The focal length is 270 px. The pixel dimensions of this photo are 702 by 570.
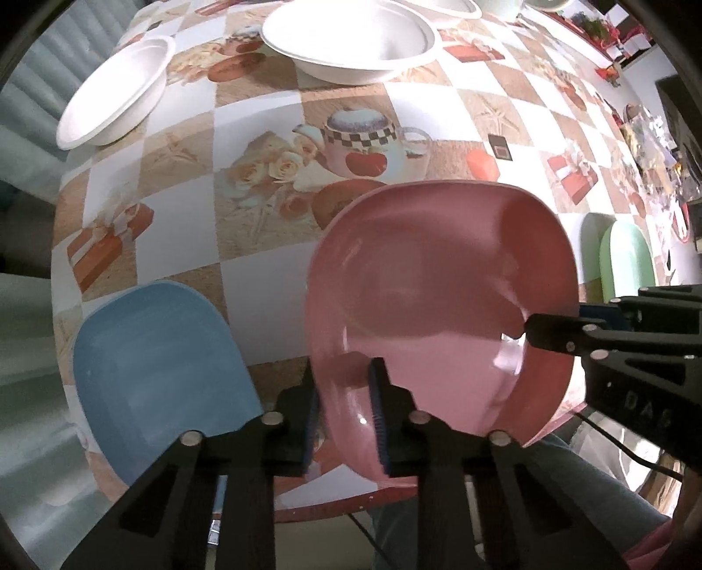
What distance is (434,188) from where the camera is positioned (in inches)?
4.86

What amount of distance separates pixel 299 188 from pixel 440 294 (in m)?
0.12

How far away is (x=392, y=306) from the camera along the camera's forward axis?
15.0cm

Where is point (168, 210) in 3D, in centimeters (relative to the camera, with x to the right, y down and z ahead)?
(-14.1, -7.0, 17.4)

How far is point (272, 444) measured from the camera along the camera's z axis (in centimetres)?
7.1

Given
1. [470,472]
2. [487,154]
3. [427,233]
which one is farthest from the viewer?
[487,154]

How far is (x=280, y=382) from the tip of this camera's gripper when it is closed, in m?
0.07

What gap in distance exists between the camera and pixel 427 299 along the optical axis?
0.15 metres

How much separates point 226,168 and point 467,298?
0.20 metres

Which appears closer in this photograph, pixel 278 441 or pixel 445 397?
pixel 278 441

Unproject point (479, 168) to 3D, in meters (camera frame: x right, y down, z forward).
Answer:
(0.118, -0.114, 0.196)

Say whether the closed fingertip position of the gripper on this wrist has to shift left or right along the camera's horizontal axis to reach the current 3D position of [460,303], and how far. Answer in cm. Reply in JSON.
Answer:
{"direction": "right", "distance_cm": 7.1}

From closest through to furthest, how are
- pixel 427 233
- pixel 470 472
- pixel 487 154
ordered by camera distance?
pixel 470 472 < pixel 427 233 < pixel 487 154

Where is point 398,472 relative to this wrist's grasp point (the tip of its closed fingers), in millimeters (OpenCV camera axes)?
(16, 16, -65)

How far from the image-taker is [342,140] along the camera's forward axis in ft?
0.61

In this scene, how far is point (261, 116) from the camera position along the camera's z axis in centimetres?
17.9

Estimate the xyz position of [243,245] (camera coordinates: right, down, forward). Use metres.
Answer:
(-0.071, -0.037, 0.178)

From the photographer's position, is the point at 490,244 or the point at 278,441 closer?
the point at 278,441

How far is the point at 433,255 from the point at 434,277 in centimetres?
1.3

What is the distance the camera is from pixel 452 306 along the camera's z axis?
6.06 inches

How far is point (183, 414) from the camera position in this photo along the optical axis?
16.4cm

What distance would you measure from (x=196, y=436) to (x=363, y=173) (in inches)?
7.64

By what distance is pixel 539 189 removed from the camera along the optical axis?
0.20 m

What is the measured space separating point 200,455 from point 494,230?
0.594 feet

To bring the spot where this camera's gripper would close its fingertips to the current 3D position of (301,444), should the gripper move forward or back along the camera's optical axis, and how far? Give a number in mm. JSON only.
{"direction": "back", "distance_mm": 59}

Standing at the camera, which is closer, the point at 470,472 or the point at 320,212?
the point at 470,472

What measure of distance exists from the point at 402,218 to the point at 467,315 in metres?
0.07
